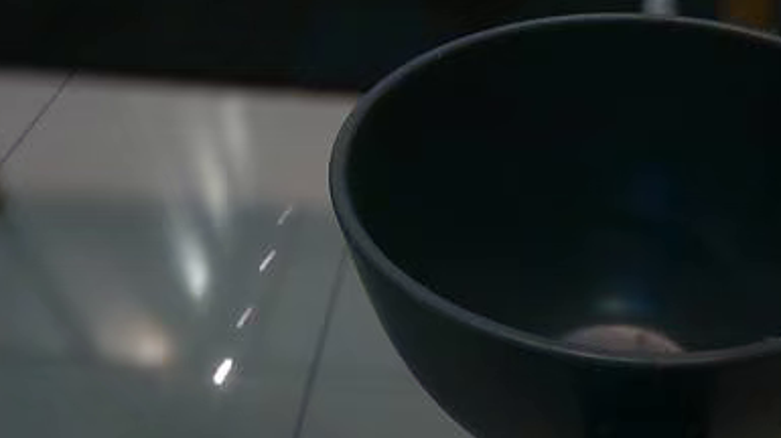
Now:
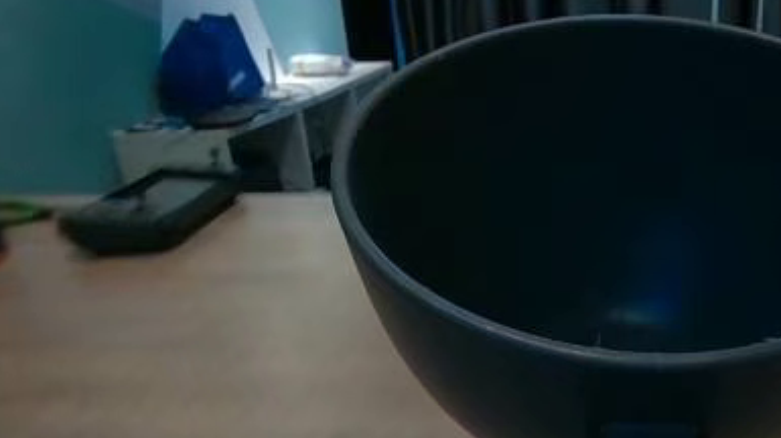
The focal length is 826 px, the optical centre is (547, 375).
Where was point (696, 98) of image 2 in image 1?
moved
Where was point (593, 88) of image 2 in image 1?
moved
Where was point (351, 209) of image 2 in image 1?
on the gripper
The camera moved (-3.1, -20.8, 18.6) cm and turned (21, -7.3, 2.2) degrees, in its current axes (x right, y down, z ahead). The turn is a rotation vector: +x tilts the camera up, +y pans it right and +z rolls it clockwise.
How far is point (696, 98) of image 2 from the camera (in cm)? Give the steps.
Match in image 1: it moved, so can't triangulate
Depth ~ 16.0 cm
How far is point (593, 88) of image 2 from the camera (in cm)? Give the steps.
Match in image 1: it moved, so can't triangulate
Depth ~ 15.9 cm
